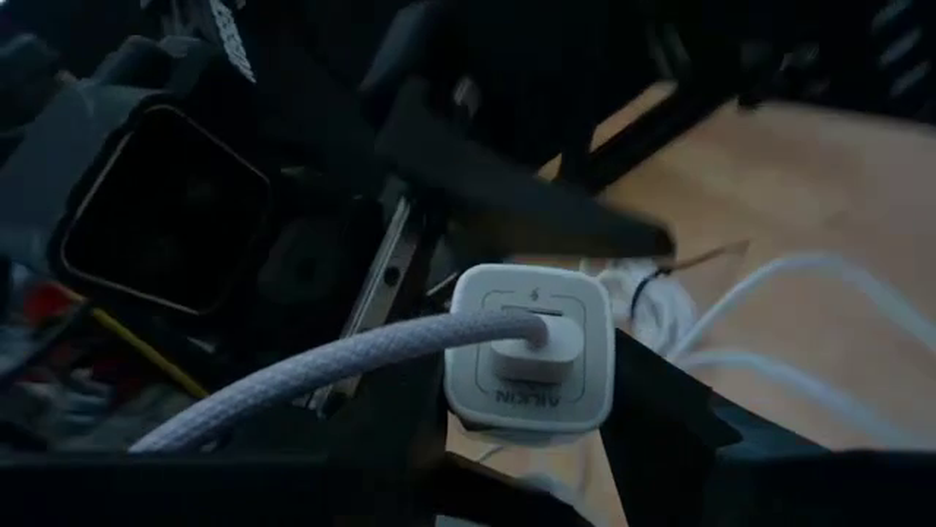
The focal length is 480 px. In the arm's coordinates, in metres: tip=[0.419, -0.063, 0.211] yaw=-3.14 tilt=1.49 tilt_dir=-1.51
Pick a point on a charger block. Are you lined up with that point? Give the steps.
Charger block: at (530, 415)
Spot straight below the gripper: below the picture
Offset right in the picture ≈ 0.004 m
Offset up in the picture ≈ -0.029 m (measured in the arm's xy plane; from this camera angle, the point appears above the landing spot)
Picture right, in the arm's axes = (cos(yaw), sin(yaw)) = (cos(-3.14), sin(-3.14)) = (-1.000, -0.002)
Picture up, in the arm's axes = (-sin(yaw), cos(yaw)) = (0.002, -1.000)
Move = offset right × picture right + offset up × picture up = 0.004 × (-1.000, -0.002) + (-0.029) × (0.002, -1.000) = (-0.004, 0.029) m
Goal = tip + move = (0.419, -0.063) + (-0.004, 0.029) = (0.415, -0.034) m
Length of the move = √((-0.004)² + 0.029²) = 0.029 m
Lined up (within 0.02 m)? 0.029 ≥ 0.02, so no
